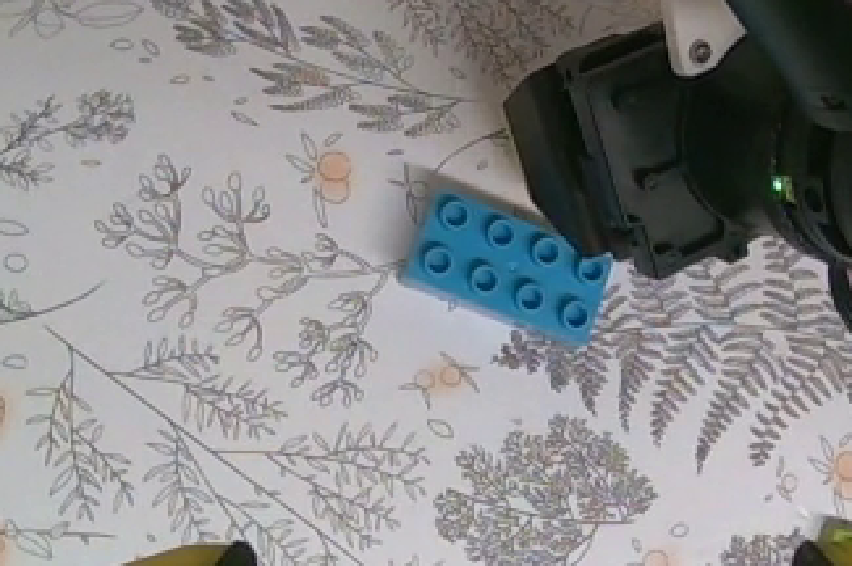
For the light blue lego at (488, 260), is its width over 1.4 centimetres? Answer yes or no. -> Yes.
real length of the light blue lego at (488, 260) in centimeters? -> 6.4
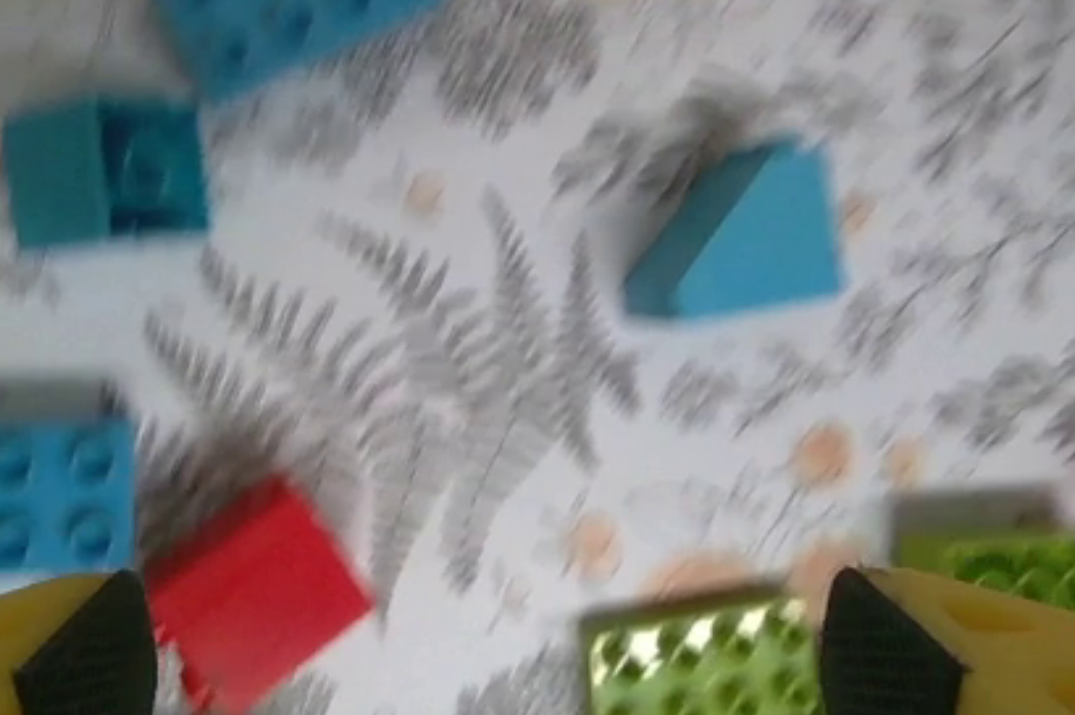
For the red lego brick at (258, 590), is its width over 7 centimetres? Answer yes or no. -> No.
